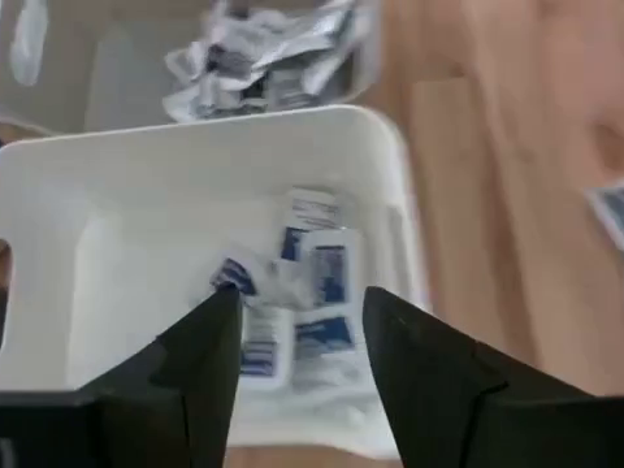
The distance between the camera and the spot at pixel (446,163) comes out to 0.261 m.
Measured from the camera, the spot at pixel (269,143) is 0.200 m away.
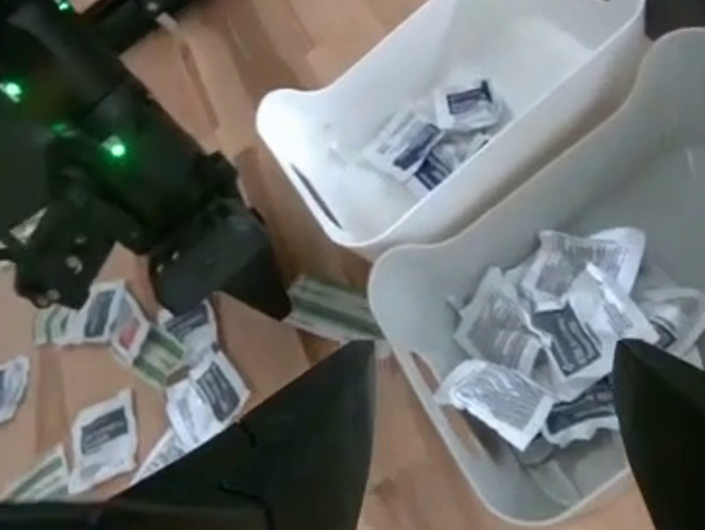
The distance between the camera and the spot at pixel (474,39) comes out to 0.387 m.
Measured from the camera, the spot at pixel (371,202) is 0.397 m away.
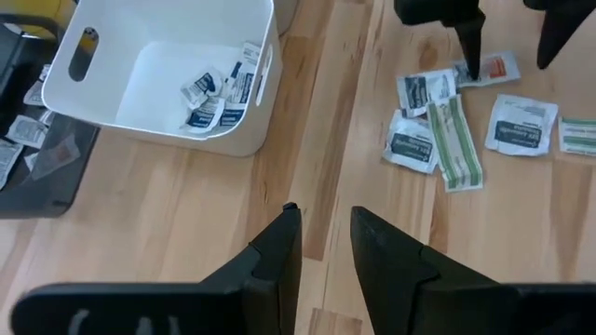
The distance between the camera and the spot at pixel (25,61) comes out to 0.363 m.
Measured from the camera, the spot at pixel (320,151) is 0.298 m away.
